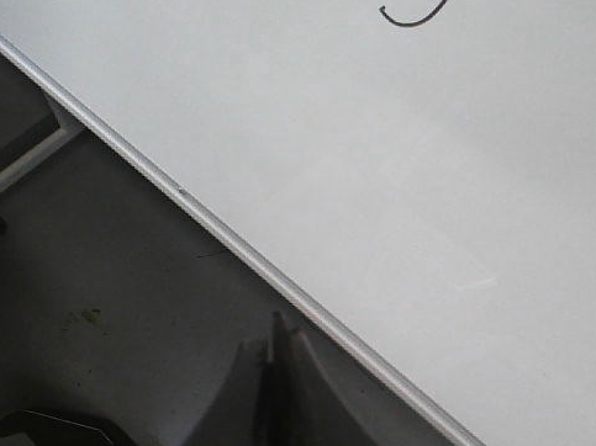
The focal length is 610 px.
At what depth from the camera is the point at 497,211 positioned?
1.239ft

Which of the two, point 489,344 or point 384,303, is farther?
point 384,303

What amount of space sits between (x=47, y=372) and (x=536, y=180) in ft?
3.434

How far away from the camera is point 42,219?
4.226 ft

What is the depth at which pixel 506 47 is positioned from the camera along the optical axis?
34.6 centimetres

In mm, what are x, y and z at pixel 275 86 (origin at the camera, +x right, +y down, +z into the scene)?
(-16, -98, 437)

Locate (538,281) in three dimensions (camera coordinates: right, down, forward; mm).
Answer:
(145, 35, 378)

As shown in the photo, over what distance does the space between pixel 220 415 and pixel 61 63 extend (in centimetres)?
54.8

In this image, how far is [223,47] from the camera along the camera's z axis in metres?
0.450

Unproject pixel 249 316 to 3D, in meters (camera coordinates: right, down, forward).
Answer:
(-0.096, 0.185, 1.202)

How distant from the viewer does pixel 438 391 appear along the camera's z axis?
0.443 meters

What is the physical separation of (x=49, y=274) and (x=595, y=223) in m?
1.121

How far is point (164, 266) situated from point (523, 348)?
945 mm

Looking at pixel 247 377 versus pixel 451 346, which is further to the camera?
pixel 451 346

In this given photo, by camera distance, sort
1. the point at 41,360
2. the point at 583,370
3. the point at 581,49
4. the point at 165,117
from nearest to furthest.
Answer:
1. the point at 581,49
2. the point at 583,370
3. the point at 165,117
4. the point at 41,360

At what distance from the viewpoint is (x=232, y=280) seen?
1.232 m

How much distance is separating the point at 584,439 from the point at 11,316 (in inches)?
43.26

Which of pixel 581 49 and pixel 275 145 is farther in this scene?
pixel 275 145

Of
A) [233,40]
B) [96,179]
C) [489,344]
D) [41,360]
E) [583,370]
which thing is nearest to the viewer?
[583,370]

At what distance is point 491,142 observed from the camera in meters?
0.367

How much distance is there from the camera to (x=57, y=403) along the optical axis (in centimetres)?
112.1

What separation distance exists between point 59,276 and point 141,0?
2.915 feet

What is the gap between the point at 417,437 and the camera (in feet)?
3.665
